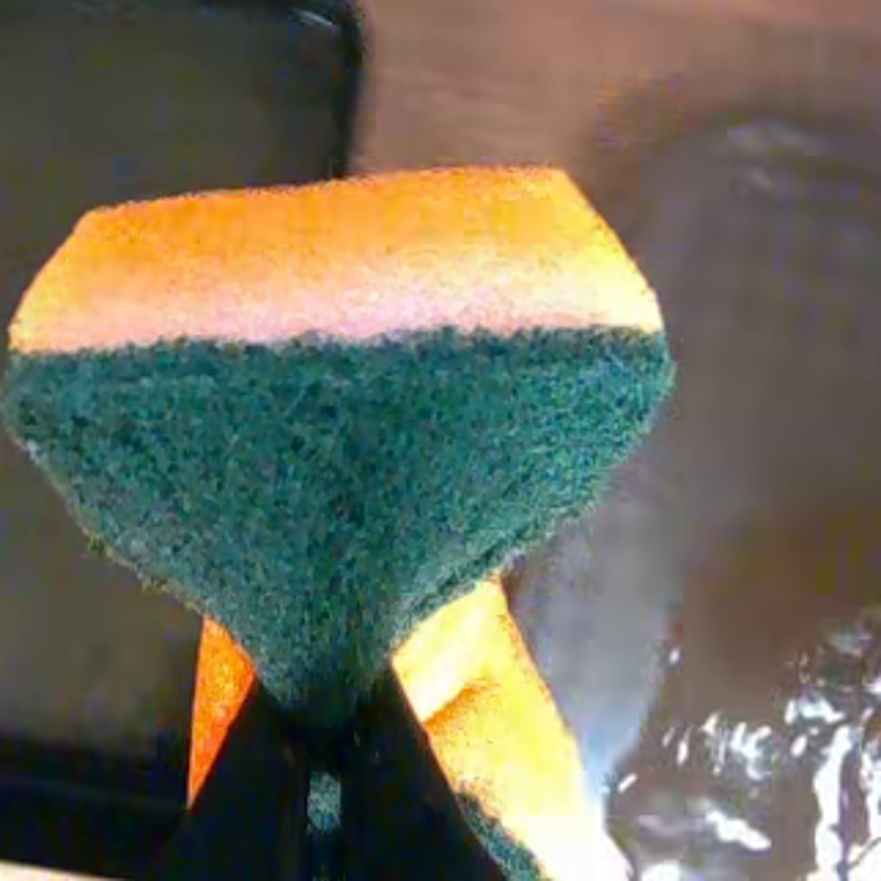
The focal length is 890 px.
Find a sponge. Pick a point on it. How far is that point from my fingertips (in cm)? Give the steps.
Where the fingertips would meet: at (324, 704), depth ≈ 9.5 cm
Sponge: at (341, 377), depth ≈ 6.9 cm
Ahead = object depth − fingertip depth = 6.9 − 9.5 = -2.6 cm
Right of the fingertips ≈ 0.2 cm
Down from the fingertips ≈ -3.5 cm
Total distance = √(ahead² + right² + down²) = √((-2.6)² + 0.2² + (-3.5)²) = 4.4 cm
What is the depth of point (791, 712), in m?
0.300
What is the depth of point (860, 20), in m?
0.269
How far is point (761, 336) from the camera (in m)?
0.281
